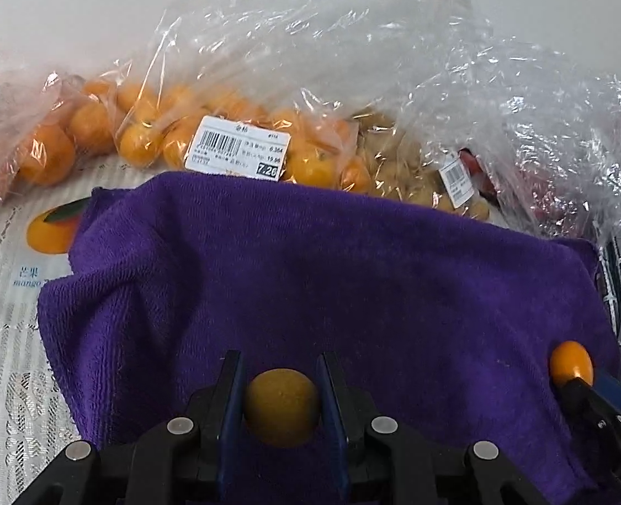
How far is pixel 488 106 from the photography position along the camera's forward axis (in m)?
0.241

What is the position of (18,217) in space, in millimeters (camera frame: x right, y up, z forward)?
(-170, 24, 144)

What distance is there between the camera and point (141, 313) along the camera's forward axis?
11.0 cm

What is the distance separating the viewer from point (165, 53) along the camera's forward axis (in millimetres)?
179

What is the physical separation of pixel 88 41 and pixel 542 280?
0.402 meters

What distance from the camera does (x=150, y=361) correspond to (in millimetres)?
110

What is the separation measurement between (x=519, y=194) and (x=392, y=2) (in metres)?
0.188

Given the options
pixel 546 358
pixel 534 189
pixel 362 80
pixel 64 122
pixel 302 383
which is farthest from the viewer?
pixel 534 189

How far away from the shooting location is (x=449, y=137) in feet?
0.770

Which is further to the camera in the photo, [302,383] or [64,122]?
[64,122]

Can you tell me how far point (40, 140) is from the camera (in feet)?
0.476

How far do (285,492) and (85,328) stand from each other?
0.314 ft

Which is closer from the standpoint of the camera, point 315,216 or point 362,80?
point 315,216

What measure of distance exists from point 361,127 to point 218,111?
101 millimetres

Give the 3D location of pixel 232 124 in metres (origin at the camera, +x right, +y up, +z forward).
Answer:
(-0.046, 0.079, 0.194)

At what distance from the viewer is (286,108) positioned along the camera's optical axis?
0.679 feet

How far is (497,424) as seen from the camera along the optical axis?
0.148 meters
